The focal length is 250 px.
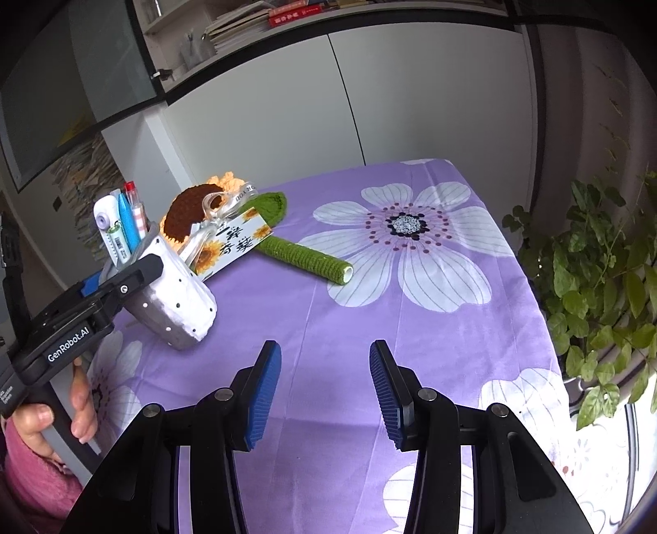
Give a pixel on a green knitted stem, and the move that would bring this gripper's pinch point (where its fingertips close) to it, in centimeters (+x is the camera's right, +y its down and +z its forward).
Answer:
(304,256), offset (-2.4, -6.1, 13.0)

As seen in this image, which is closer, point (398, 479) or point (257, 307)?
point (398, 479)

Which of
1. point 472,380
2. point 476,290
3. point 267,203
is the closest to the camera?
point 472,380

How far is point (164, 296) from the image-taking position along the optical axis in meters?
0.168

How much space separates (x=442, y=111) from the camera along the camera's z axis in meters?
0.487

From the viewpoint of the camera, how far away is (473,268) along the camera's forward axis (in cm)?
21.2

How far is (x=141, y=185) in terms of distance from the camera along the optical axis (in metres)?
0.651

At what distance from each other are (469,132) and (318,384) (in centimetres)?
69.4

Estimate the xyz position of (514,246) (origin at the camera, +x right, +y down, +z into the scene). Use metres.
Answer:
(0.662, -0.122, 0.709)

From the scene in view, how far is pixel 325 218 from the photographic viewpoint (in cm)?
34.2

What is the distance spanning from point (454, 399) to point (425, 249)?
156 millimetres

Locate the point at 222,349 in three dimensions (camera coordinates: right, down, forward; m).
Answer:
(-0.102, 0.068, 0.228)

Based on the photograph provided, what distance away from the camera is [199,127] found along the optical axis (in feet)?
1.877

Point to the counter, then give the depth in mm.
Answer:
(410, 328), 191 mm

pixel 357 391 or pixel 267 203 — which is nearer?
pixel 357 391

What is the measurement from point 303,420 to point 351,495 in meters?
0.066

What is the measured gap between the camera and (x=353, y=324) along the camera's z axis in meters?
0.211

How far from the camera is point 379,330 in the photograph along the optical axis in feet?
0.652

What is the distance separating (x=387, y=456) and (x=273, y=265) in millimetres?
236
